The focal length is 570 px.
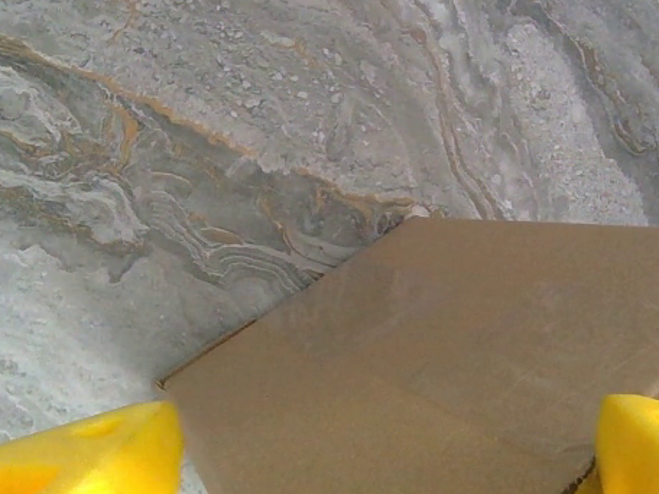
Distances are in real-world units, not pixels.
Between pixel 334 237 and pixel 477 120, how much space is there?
99 millimetres

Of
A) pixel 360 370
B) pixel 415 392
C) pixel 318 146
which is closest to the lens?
pixel 415 392

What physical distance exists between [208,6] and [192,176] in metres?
0.068

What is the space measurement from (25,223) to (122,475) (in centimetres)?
15.0

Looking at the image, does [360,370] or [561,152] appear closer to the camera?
[360,370]

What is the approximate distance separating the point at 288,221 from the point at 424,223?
0.058 m

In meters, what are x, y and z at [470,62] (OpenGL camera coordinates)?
(0.071, 0.093, -0.277)

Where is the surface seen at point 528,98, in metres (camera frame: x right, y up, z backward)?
(0.107, 0.080, -0.295)

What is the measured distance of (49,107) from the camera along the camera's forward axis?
0.664ft

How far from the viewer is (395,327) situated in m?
0.163

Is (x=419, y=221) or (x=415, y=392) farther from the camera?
(x=419, y=221)

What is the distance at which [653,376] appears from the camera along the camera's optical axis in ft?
0.324

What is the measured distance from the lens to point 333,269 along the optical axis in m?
0.249

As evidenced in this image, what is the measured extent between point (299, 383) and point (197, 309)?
0.081 meters

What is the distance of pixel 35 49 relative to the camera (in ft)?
0.653

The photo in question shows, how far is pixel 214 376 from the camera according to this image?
0.199 m

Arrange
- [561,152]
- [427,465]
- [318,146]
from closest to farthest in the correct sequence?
[427,465], [318,146], [561,152]

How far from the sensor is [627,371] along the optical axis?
0.337 feet

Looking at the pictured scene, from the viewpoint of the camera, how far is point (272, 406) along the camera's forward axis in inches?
6.14

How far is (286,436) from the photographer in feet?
0.452

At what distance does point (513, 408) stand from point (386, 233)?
154mm

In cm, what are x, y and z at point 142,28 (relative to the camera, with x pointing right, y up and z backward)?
(-7.0, 8.2, -21.3)
